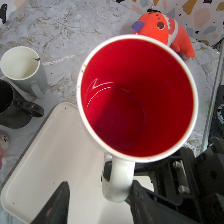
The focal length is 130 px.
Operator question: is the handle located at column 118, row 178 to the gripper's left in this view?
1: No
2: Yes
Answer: 1
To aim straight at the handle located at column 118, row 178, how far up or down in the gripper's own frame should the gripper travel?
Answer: Up by 0.012 meters
